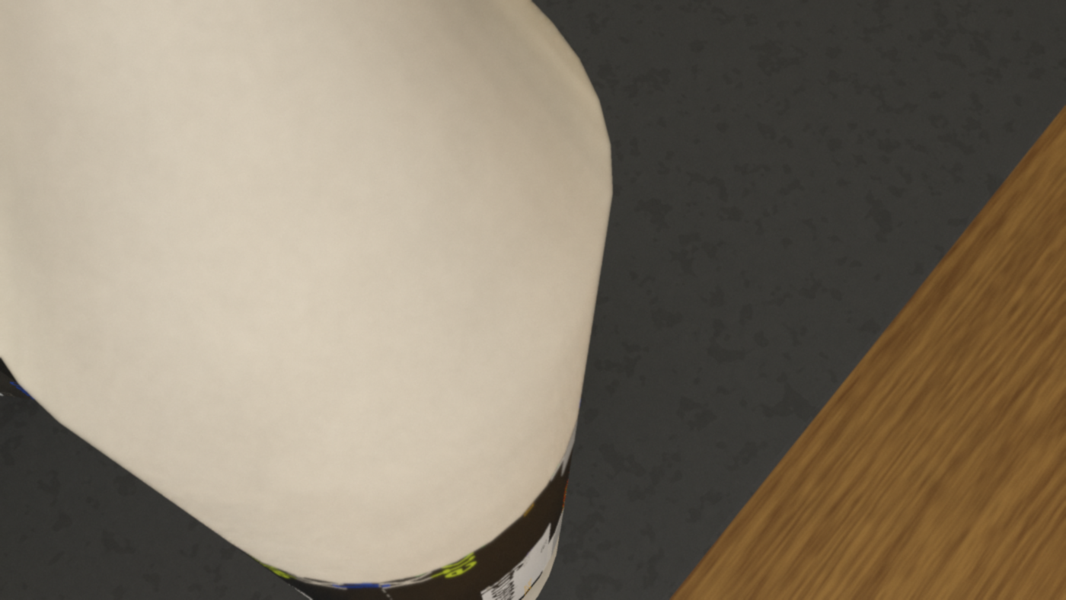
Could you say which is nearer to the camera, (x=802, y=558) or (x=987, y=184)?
(x=987, y=184)

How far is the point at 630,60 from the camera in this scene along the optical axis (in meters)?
0.432

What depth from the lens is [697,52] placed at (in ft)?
1.423

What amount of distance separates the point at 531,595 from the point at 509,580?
0.228 ft

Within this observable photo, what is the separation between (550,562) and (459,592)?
9.8 cm

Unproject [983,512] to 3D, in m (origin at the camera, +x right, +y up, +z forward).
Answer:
(0.522, -0.246, 1.157)

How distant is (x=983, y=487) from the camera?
3.834ft

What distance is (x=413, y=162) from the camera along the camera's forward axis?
10.2cm

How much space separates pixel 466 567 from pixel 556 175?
10.7 cm

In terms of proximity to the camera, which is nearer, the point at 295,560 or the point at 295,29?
the point at 295,29

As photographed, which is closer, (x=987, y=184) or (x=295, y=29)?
(x=295, y=29)

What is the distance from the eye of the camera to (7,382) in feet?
1.147

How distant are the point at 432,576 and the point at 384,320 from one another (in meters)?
0.102

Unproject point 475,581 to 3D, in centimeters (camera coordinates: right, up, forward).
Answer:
(-1.3, -6.2, 22.2)

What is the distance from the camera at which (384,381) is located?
11.3 centimetres

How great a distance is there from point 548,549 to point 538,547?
3.0cm

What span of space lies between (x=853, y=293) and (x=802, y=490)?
83.3 cm

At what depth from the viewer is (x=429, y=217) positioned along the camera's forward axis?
10.6 centimetres

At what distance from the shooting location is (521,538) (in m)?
0.216

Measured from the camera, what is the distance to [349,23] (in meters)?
0.091

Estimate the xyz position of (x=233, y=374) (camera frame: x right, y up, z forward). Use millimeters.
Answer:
(-33, -8, 108)

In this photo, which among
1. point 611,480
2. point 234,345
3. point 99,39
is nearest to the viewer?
point 99,39

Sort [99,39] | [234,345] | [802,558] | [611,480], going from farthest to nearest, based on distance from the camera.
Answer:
[802,558]
[611,480]
[234,345]
[99,39]
